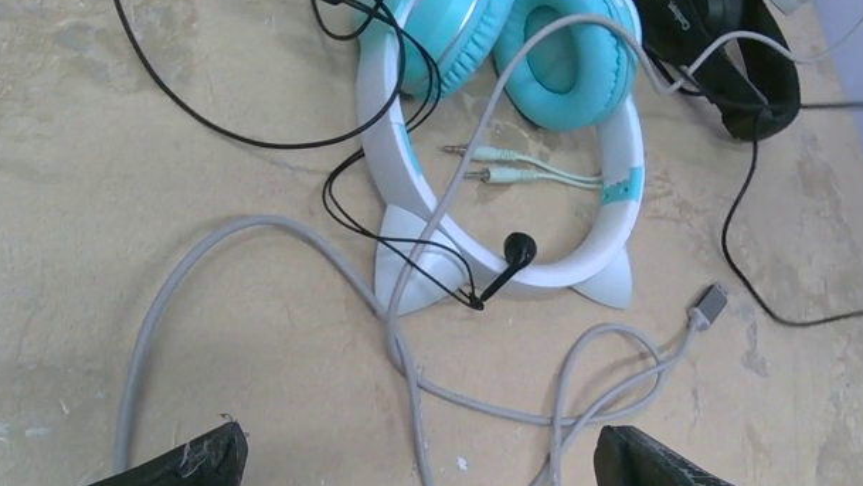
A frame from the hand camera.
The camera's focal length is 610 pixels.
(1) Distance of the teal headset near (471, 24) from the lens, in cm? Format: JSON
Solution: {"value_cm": 26.4}
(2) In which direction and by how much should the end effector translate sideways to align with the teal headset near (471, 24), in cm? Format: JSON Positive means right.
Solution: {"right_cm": 1.0}
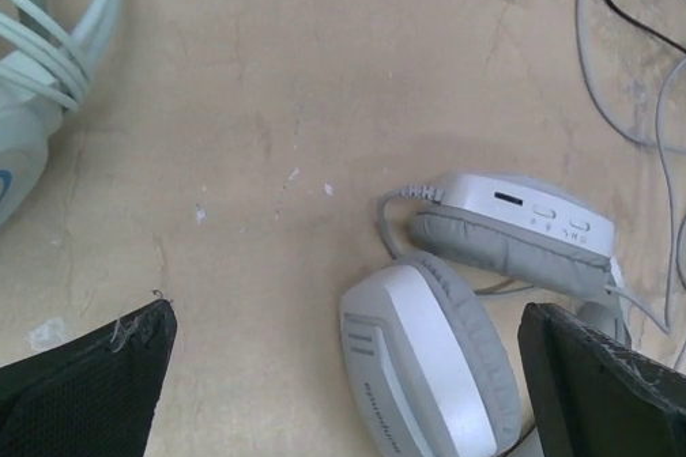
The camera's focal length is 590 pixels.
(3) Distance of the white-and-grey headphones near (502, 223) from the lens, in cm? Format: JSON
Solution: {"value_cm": 28.2}
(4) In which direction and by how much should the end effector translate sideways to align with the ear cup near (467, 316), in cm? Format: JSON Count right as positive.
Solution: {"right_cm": 4.3}
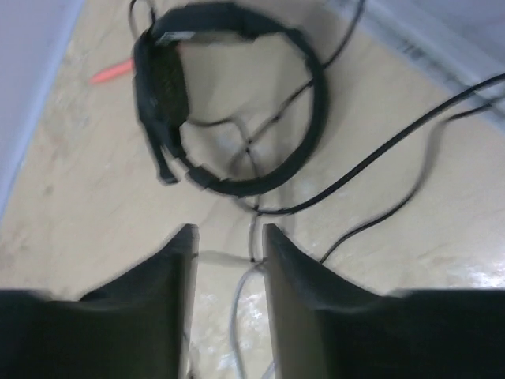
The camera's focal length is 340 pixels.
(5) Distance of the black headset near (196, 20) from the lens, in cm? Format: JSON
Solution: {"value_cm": 27.1}
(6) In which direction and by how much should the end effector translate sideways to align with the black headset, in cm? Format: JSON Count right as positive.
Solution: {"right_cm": -2.8}
